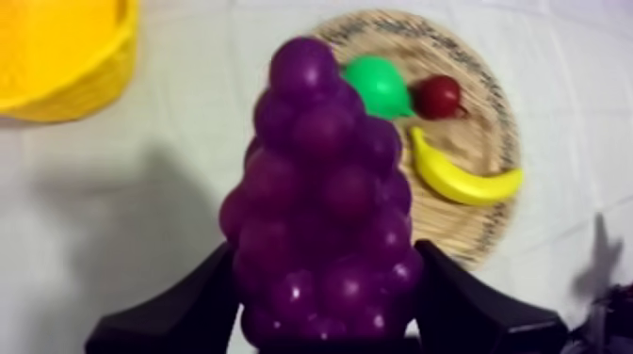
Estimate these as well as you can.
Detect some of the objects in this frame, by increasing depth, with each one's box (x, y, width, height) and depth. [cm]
1. yellow basket: [0, 0, 138, 122], 25.2 cm
2. green toy fruit: [344, 56, 70, 64], 33.8 cm
3. red toy fruit: [412, 75, 51, 45], 37.1 cm
4. yellow toy banana: [410, 127, 113, 79], 37.3 cm
5. round woven placemat: [312, 10, 208, 259], 42.3 cm

